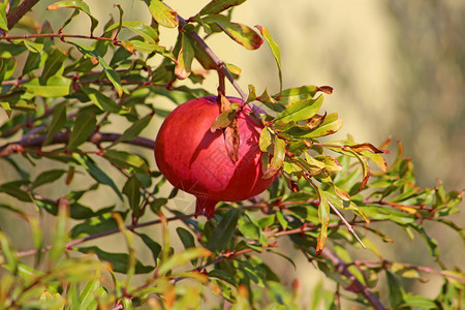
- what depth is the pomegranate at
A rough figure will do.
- Approx. 585 millimetres.
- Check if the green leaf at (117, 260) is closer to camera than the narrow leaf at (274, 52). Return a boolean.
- False
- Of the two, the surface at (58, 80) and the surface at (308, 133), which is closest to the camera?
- The surface at (308, 133).
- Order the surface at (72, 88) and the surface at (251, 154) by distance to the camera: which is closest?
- The surface at (251, 154).
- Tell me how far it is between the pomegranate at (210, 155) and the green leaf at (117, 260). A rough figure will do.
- Approx. 181 millimetres.
